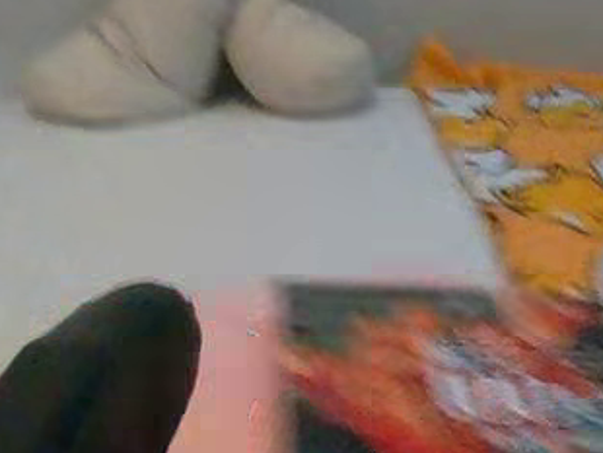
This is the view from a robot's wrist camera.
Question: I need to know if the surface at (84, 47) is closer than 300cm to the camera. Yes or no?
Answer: yes

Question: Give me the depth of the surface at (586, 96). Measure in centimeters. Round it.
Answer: 113

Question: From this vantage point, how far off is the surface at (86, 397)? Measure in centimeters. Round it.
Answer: 7

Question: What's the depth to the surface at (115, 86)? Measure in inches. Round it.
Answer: 42

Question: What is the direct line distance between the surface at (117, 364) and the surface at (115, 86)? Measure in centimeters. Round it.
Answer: 103

